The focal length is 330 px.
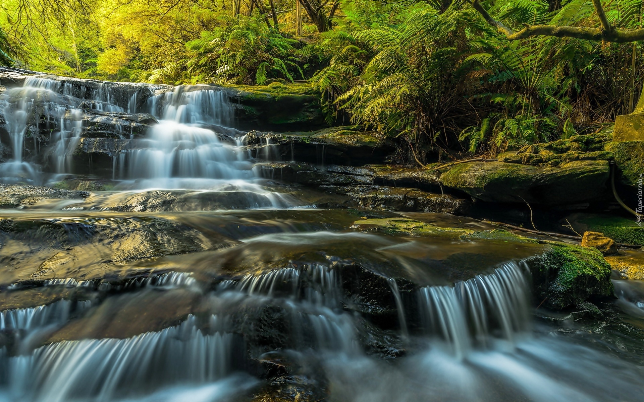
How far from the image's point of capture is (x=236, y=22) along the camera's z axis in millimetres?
11422

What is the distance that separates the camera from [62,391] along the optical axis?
6.43 ft

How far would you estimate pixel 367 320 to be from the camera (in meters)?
2.46

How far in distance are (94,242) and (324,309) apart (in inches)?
79.1

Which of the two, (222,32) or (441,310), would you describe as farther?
(222,32)

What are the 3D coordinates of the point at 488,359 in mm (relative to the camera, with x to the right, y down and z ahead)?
(1210, 1159, 2432)

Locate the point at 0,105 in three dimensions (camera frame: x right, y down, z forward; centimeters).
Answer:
(-625, -185, 649)

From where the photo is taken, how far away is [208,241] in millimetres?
3229

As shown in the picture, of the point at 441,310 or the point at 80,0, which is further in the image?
the point at 80,0

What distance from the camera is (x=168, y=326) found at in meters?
2.13

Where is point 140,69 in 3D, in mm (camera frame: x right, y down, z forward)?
(-8764, -6368, 16109)

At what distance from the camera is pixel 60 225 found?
9.27 feet

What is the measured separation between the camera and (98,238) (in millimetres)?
2832

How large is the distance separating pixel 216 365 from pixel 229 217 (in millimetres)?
2244

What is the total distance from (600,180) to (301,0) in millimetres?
11007

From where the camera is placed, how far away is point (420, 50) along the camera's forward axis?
6.48 meters

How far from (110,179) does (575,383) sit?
22.5 feet

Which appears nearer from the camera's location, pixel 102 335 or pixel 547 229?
pixel 102 335

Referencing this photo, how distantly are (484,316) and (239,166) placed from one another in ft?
17.4

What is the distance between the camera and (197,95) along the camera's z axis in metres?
8.91

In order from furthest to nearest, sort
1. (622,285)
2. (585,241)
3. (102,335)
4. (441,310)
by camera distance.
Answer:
(585,241) → (622,285) → (441,310) → (102,335)

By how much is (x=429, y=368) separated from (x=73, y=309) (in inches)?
94.8

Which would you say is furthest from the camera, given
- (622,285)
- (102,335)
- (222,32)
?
(222,32)
